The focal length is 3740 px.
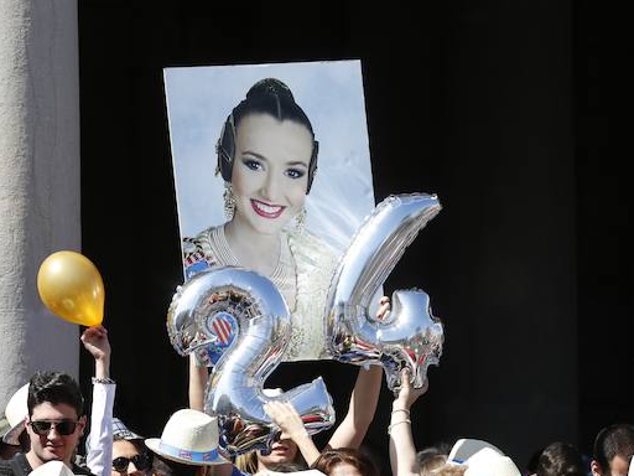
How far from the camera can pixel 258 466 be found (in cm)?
2039

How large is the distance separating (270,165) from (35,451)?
25.6 feet

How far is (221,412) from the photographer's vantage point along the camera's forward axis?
19063 mm

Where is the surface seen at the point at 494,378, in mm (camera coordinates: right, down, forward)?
(1959, 1549, 41227)

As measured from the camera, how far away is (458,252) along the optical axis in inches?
1712

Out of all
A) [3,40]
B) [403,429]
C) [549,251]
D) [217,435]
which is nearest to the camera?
[217,435]

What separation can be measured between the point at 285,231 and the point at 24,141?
1.80 metres

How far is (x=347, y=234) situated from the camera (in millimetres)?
24741

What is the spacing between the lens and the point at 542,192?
137 feet

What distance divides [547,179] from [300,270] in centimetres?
1729

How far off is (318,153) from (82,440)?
2.50 m

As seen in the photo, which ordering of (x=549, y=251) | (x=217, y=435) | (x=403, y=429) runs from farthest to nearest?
(x=549, y=251) → (x=403, y=429) → (x=217, y=435)

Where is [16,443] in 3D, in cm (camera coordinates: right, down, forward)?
(-157, 107, 1950)

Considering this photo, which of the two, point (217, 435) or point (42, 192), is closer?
point (217, 435)

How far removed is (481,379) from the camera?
41318 mm

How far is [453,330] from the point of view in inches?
1743

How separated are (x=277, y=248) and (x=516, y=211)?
1756 centimetres

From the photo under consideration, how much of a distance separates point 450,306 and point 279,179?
64.9 ft

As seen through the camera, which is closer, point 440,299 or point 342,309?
point 342,309

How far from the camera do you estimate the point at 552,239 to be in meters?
42.0

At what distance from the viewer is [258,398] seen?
63.2 ft

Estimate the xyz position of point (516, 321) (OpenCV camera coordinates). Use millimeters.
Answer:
(2219, 928, 41520)

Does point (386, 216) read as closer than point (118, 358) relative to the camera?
Yes
